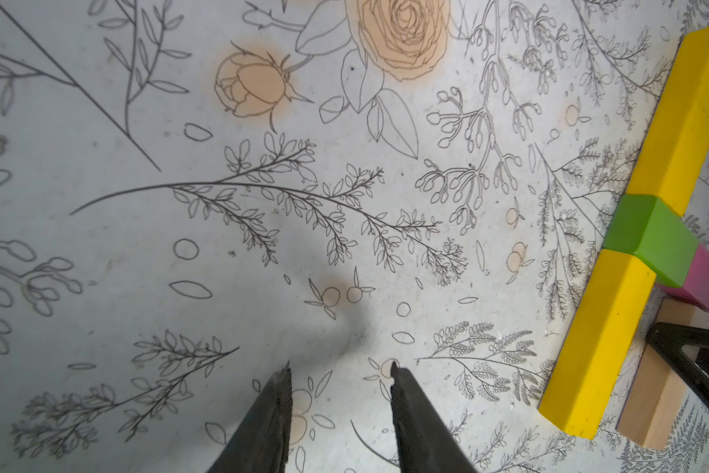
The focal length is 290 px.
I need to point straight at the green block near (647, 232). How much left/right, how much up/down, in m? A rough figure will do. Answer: right 0.16, up 0.02
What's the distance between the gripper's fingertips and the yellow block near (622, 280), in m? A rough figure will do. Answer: 0.15
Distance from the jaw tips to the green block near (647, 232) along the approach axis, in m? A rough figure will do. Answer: 0.06
